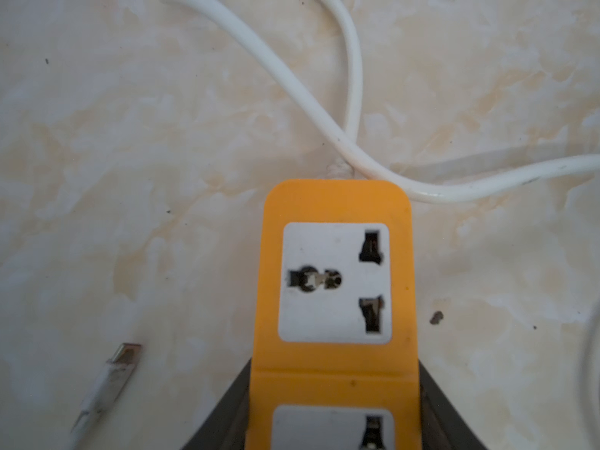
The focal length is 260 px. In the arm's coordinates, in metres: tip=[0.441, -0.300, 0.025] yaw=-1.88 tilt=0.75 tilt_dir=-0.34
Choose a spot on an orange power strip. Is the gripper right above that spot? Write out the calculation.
Orange power strip: pixel (335, 277)
Spot straight below the gripper: (335, 368)
Gap right in the image ~ -0.001 m
Gap up in the image ~ 0.029 m
Image right, in the arm's axes = (cos(yaw), sin(yaw)) = (cos(-1.88), sin(-1.88)) = (-0.304, -0.953)
Image up, in the arm's axes = (-sin(yaw), cos(yaw)) = (0.953, -0.304)
Move = gap right * image right + gap up * image up = -0.001 * (-0.304, -0.953) + 0.029 * (0.953, -0.304) = (0.028, -0.008) m
New position = tip + move = (0.441, -0.300) + (0.028, -0.008) = (0.469, -0.308) m
Distance to move = sqrt(0.028**2 + (-0.008)**2) = 0.029 m
Lined up (within 0.02 m)? 0.029 >= 0.02, so no
